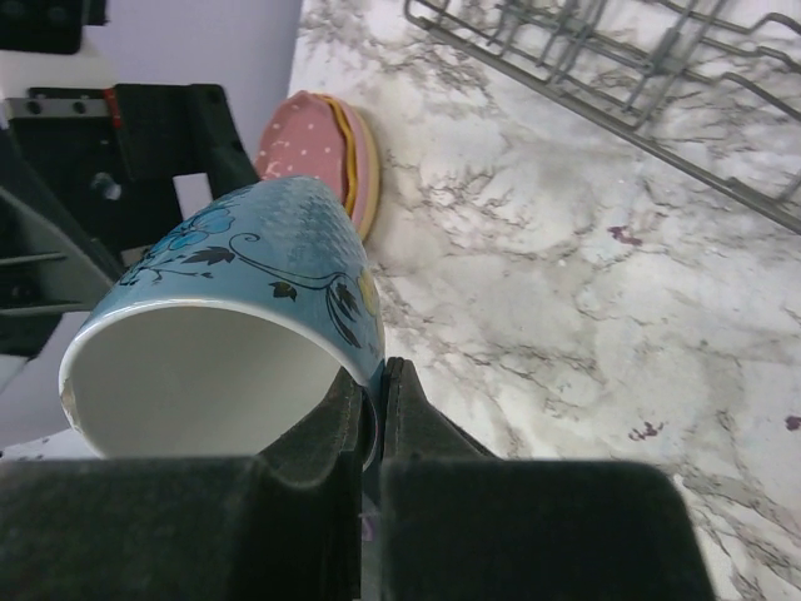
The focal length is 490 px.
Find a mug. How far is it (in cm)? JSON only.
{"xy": [223, 337], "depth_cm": 16.6}
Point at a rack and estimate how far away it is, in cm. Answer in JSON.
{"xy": [710, 69], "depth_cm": 29.4}
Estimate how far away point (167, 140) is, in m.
0.28
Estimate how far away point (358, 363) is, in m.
0.12
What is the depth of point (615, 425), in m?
0.35
